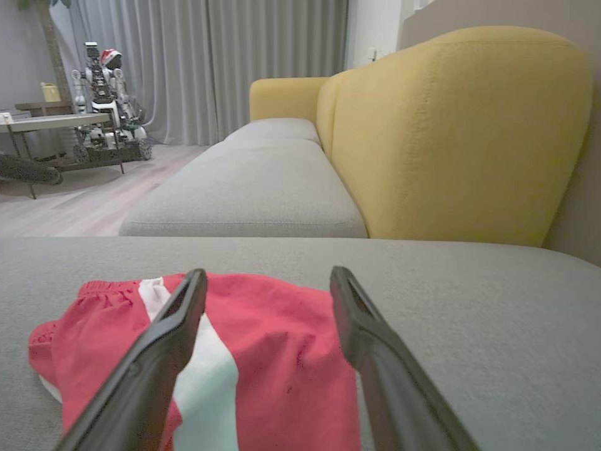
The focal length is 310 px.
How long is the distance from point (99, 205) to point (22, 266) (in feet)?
5.114

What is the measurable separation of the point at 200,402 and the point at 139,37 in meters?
4.133

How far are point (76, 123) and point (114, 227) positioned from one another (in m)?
0.967

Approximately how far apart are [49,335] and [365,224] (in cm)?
60.2

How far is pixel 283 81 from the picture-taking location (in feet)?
8.492

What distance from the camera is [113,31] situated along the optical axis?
10.460 ft

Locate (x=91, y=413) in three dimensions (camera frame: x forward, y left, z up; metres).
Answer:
(0.054, 0.040, -0.036)

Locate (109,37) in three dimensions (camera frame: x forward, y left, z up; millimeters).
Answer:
(3212, 2118, 2104)

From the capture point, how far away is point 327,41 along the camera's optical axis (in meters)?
3.291

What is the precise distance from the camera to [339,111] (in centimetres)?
133.3

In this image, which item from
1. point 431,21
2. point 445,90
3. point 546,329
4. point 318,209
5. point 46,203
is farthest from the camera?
point 46,203

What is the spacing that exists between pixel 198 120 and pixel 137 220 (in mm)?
3308

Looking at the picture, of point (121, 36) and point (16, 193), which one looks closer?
point (16, 193)

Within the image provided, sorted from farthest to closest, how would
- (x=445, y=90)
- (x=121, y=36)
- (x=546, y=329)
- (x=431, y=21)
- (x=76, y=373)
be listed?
(x=121, y=36)
(x=431, y=21)
(x=445, y=90)
(x=546, y=329)
(x=76, y=373)

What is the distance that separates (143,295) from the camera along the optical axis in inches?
9.26

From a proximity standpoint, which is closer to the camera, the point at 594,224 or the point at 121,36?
the point at 594,224

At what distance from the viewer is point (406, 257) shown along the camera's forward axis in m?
0.432

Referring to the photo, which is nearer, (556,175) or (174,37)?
(556,175)

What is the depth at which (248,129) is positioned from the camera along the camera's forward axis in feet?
6.556

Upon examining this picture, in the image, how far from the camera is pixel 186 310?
84 mm

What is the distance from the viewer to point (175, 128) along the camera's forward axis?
3.620 meters

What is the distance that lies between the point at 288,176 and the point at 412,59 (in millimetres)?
381

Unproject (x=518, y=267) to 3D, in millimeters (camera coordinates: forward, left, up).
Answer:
(420, -270, -53)
